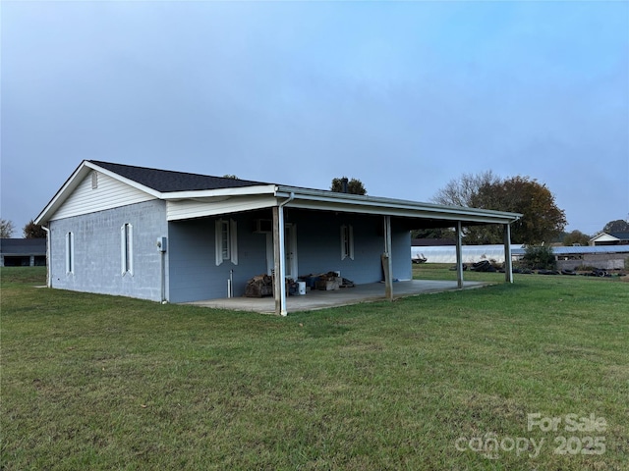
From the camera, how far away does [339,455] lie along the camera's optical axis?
2609 millimetres

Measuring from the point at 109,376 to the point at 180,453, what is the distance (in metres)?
2.04

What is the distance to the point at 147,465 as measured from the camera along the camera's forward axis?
2525 mm

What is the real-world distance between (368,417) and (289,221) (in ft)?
32.9

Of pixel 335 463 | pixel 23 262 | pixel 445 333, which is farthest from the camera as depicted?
pixel 23 262

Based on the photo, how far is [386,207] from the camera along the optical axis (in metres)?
10.4

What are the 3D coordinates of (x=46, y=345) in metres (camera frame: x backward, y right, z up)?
(-5.70, -3.57, -1.47)

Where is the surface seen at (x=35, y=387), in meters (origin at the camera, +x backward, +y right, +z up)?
(-3.96, -2.58, -1.41)

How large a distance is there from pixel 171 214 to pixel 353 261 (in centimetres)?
705

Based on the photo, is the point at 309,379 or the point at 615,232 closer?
the point at 309,379

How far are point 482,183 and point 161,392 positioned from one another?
141 feet

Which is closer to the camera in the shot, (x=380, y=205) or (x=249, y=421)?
(x=249, y=421)

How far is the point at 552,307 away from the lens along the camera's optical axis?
877 centimetres

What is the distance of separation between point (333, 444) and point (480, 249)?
3302cm

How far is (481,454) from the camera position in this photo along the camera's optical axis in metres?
2.62

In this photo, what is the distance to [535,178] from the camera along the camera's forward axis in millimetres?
43906

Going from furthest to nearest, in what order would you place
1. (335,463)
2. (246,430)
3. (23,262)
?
1. (23,262)
2. (246,430)
3. (335,463)

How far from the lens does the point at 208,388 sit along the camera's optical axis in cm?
386

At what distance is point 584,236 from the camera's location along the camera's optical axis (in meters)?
63.6

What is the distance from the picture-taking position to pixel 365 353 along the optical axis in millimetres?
5008

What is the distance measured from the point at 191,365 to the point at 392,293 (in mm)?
7140

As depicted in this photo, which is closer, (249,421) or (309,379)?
(249,421)

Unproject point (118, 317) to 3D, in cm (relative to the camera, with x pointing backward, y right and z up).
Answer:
(-814, -373, -156)
